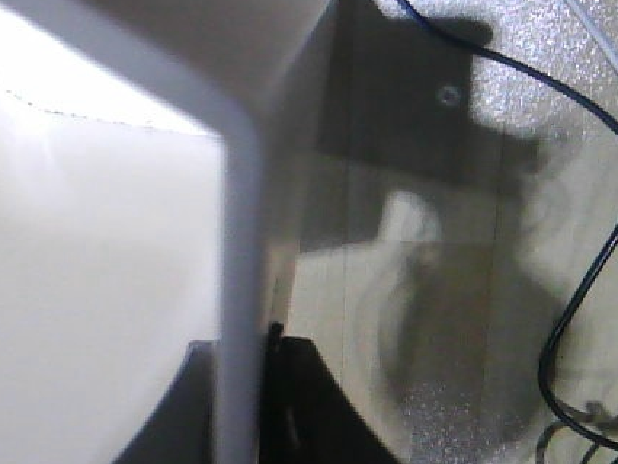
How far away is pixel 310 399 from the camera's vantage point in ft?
0.315

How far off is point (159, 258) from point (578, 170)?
1.312 feet

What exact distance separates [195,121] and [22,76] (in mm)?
527

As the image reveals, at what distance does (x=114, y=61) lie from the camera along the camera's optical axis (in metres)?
0.083

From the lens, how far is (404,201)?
2.082ft

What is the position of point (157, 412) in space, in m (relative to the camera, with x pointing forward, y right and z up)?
(0.090, -0.019, -0.023)

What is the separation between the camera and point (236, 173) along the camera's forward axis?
7.8 centimetres

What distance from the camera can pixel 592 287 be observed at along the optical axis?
634 millimetres

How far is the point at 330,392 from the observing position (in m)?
0.100

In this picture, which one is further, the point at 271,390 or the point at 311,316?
the point at 311,316

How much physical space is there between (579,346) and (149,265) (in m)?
0.448

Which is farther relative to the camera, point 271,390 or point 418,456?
point 418,456

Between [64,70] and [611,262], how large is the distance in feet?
1.540

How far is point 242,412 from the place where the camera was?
0.323 feet

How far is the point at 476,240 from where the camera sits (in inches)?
25.09

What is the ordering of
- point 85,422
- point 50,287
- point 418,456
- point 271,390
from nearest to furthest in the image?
point 271,390
point 85,422
point 50,287
point 418,456

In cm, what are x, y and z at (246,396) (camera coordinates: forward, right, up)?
(10.0, -0.9, -2.3)

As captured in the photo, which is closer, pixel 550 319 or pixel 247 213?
pixel 247 213

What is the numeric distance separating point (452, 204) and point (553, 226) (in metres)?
0.084

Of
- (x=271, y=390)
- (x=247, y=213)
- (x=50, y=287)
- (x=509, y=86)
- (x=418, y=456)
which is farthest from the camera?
(x=418, y=456)

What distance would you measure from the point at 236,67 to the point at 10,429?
0.611 feet

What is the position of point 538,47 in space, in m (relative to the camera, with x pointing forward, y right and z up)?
(0.592, 0.182, 0.148)

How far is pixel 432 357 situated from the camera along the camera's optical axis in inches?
26.50
